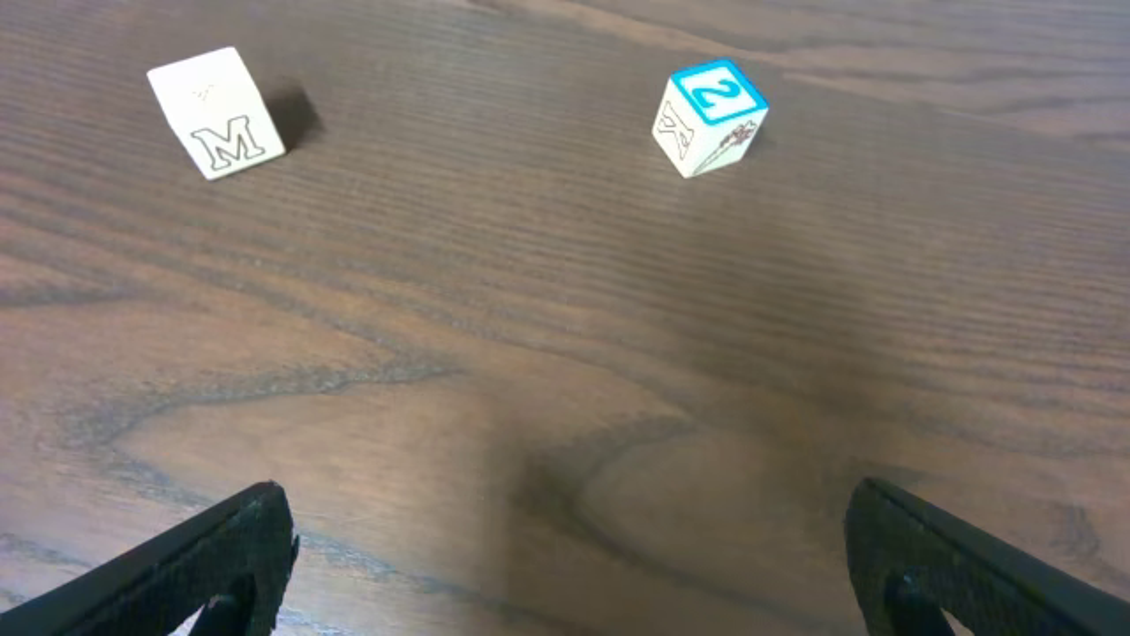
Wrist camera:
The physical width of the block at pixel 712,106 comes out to 4.1 cm.
